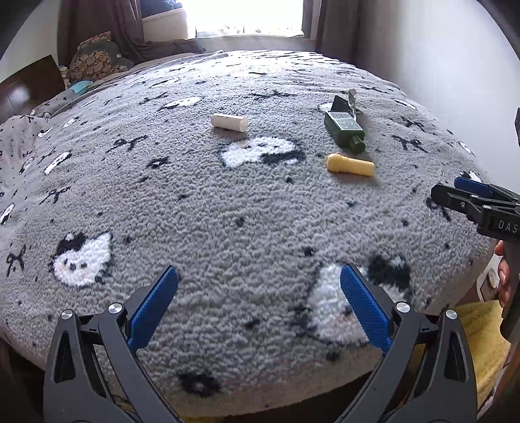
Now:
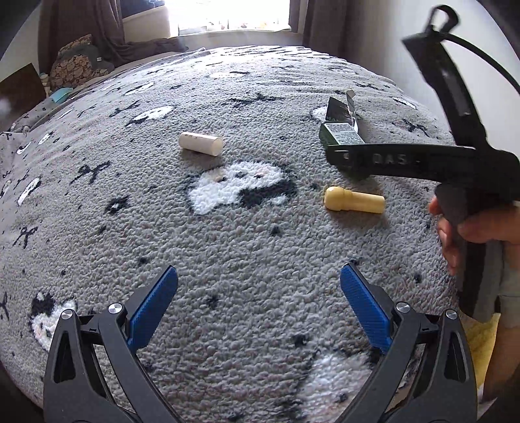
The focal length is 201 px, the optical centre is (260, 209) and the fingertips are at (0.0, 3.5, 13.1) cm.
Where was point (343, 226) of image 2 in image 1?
[341, 181]
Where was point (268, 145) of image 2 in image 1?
[283, 127]
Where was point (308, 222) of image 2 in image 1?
[314, 177]
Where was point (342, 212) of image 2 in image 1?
[340, 173]
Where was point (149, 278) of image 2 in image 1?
[187, 207]
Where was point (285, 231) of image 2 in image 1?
[296, 181]
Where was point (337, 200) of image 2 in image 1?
[336, 162]
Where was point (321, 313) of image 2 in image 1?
[324, 234]
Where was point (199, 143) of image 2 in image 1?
[229, 121]
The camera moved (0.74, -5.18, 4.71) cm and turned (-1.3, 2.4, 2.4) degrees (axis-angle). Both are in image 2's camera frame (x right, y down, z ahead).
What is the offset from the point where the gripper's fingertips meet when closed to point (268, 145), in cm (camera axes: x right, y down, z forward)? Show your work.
Same point in image 1: (283, 127)
Lens distortion: too large to triangulate
Depth ≈ 21.9 cm
Right of the camera ≈ 0.9 cm
Down from the camera ≈ -7.2 cm
Offset = (right, down, depth) - fingertips = (0.9, -7.2, 21.9) - (0.0, 3.5, 13.1) = (0.9, -10.7, 8.8) cm
If I closed now, would that point be between the fingertips? no
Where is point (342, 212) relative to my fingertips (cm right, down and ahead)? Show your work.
Same point in image 1: (340, 173)
Lens distortion: too large to triangulate
Depth ≈ 16.5 cm
Right of the camera ≈ 7.1 cm
Down from the camera ≈ 0.3 cm
Offset = (right, down, depth) - fingertips = (7.1, 0.3, 16.5) - (0.0, 3.5, 13.1) = (7.1, -3.2, 3.4) cm
If I closed now, would that point be between the fingertips? no
